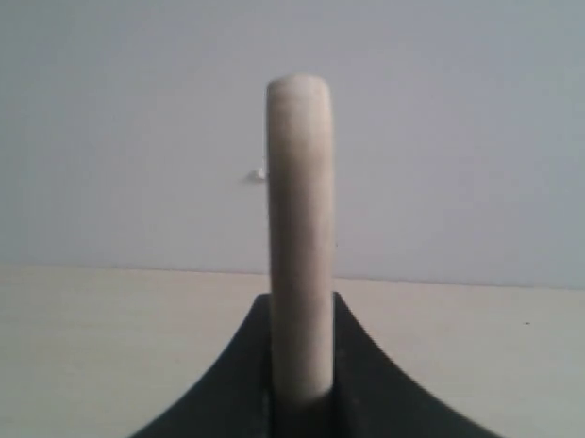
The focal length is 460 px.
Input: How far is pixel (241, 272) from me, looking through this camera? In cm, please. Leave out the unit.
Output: 55.1
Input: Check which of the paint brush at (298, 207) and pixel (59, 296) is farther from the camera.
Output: pixel (59, 296)
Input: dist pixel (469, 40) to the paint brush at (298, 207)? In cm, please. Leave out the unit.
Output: 40.8
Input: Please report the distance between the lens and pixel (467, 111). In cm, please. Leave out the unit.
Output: 44.4
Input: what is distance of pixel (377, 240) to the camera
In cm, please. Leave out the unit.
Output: 51.9
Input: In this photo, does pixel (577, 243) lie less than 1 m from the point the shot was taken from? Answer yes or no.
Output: Yes.
